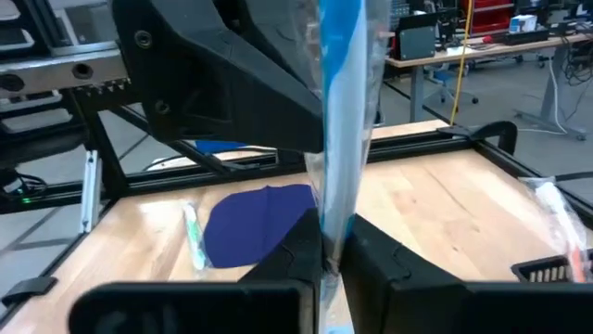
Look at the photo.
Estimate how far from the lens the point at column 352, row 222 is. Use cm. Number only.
8.7
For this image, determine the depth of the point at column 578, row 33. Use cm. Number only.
201.3
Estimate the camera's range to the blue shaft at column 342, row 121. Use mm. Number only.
70
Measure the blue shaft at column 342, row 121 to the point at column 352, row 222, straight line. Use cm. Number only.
3.2
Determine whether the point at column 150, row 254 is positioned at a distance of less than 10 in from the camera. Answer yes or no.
No
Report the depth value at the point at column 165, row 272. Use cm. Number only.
40.2
